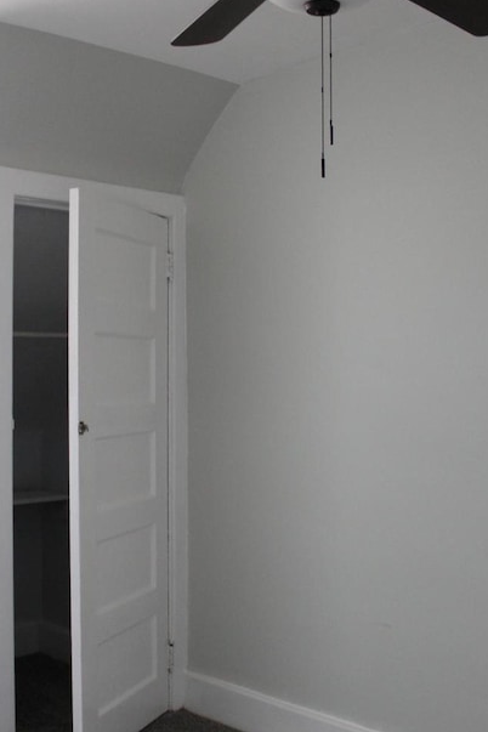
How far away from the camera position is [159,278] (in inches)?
147

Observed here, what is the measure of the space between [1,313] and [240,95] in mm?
1335

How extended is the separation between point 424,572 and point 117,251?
5.38ft

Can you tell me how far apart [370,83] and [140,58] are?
0.86 meters

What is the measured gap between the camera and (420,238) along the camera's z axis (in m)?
3.09

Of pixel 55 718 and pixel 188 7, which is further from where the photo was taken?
pixel 55 718

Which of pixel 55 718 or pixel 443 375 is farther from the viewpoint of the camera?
pixel 55 718

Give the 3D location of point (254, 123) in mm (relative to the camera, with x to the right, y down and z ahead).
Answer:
(41, -987, 3647)

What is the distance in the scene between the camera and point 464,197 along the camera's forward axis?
297cm

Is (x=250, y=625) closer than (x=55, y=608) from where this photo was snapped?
Yes

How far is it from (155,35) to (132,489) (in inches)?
67.3

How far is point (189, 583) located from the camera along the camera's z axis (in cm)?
386

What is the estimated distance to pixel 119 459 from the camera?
3.46 metres

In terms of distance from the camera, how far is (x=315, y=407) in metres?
3.41

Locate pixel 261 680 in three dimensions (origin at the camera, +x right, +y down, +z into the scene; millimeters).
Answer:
(71, 1270, 3576)

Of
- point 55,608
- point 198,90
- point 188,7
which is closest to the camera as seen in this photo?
point 188,7

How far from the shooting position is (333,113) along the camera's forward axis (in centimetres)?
334

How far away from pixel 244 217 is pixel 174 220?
36cm

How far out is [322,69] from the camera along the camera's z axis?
132 inches

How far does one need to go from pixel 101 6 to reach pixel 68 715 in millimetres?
2756

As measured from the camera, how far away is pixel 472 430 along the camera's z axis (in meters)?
2.93

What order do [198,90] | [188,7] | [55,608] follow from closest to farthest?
[188,7], [198,90], [55,608]

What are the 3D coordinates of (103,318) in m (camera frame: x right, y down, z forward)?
(-0.53, -0.18, 3.36)
